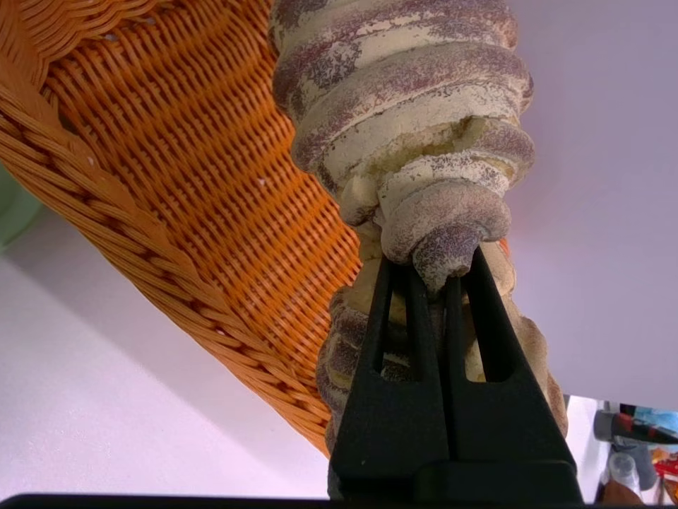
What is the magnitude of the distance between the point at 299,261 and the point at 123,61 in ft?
0.455

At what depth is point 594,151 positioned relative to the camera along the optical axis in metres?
0.264

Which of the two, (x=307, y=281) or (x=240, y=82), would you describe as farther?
(x=307, y=281)

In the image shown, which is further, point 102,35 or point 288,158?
point 288,158

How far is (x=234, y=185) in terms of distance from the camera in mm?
265

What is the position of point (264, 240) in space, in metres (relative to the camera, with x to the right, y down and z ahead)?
(-0.043, -0.008, 0.275)

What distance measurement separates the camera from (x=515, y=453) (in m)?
0.062

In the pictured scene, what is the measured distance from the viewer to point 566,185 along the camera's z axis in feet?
0.946

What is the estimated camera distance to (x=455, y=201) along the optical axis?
0.306 ft

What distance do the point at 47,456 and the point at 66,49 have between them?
178 mm

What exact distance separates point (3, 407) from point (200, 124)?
15.7 cm

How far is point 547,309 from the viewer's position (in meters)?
0.374

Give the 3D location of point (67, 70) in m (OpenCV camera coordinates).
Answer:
(-0.118, -0.080, 0.213)

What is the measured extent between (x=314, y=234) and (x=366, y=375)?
22.8 cm

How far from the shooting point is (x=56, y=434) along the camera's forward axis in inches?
8.54

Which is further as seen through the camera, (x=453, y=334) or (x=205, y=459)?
(x=205, y=459)

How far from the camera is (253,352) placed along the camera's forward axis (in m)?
0.184

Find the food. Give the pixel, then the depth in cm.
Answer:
[410, 114], 9.8 cm
